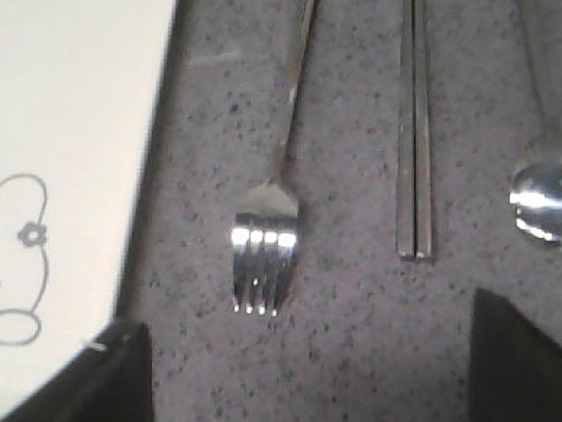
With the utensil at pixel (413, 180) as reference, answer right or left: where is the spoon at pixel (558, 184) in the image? Right.
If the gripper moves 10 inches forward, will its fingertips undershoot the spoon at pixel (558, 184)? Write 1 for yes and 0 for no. 0
